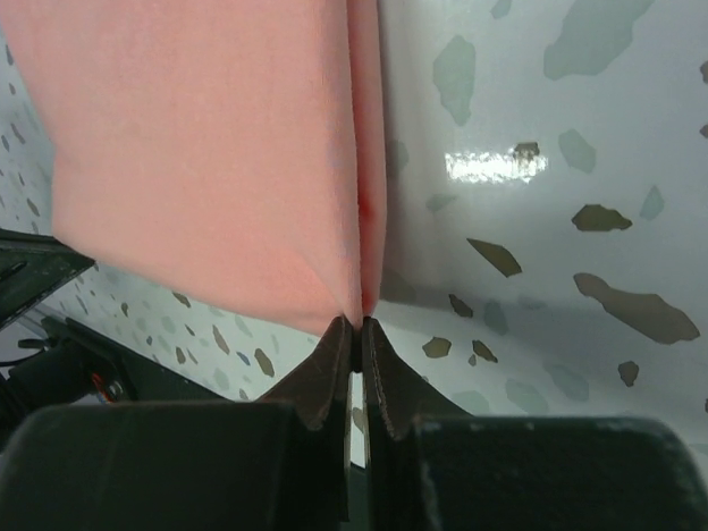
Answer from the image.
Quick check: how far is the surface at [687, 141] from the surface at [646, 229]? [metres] 0.022 m.
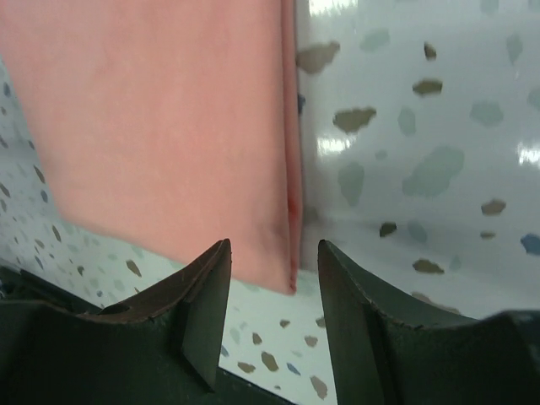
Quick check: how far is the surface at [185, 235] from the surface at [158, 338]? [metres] 0.147 m.
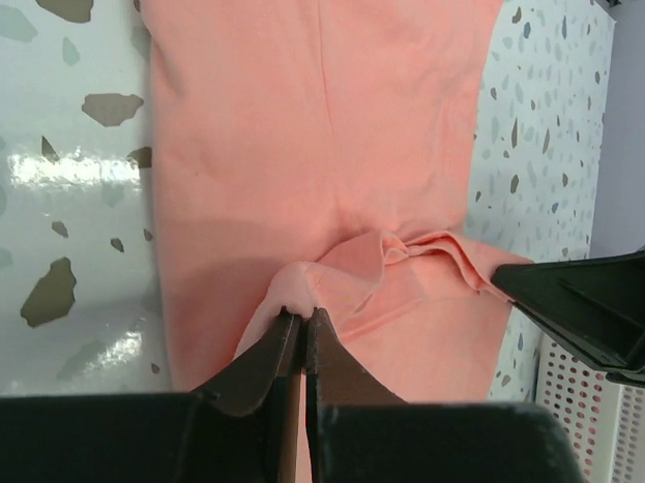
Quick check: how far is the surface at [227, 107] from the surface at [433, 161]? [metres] 0.148 m.
